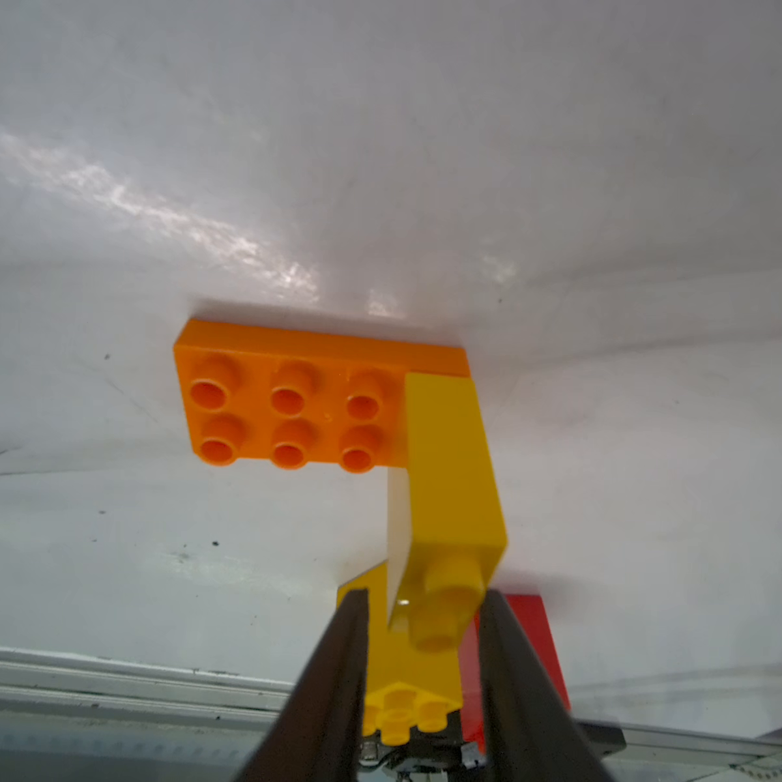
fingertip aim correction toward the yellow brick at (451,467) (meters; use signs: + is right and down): 0.005, -0.038
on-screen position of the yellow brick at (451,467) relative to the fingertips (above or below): above
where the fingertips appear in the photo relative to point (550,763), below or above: above
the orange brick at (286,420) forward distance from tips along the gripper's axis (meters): 0.025
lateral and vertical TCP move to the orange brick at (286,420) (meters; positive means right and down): -0.033, -0.033
